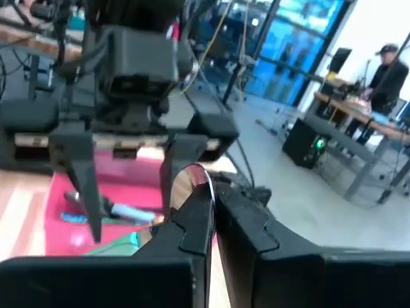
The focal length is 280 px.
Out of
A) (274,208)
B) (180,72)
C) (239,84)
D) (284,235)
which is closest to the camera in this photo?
(284,235)

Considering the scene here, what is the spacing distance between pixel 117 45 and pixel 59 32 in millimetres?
1428

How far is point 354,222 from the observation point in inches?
104.95

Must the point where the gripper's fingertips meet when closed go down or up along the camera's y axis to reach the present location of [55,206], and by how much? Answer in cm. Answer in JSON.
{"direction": "down", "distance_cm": 5.8}

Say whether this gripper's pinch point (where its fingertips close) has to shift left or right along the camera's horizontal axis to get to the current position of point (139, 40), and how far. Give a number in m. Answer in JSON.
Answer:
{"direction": "left", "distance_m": 0.047}

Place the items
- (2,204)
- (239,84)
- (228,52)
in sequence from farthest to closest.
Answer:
1. (239,84)
2. (228,52)
3. (2,204)

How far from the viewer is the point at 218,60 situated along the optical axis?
462.3cm

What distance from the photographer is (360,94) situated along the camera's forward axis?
11.715 ft

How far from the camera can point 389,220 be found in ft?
9.64

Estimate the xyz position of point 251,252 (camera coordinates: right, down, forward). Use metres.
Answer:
(0.011, 0.024, 0.067)

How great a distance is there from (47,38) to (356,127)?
10.989ft

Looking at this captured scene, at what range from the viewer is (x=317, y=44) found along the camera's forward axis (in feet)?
17.13

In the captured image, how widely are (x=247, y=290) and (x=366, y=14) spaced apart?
5.76 metres

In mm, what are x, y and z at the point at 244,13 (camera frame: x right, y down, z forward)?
(647, -2302, 4546)

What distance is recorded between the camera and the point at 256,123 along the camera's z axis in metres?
4.45

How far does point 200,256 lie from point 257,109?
526.4 centimetres

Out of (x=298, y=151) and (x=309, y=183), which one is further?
(x=298, y=151)

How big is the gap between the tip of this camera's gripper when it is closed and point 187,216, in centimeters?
3.3

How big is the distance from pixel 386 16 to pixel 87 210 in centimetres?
550.9

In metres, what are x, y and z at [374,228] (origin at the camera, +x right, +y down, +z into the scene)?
(1.597, 0.705, 2.683)

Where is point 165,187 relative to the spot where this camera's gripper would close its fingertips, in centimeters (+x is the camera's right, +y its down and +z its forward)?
(-3.9, 1.2, 13.0)

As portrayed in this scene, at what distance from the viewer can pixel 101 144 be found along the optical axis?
21.8 cm

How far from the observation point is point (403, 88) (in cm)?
369.5

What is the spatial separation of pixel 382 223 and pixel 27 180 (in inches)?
126.86

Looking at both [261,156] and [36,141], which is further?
[261,156]

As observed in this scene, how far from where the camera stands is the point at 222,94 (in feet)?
16.13
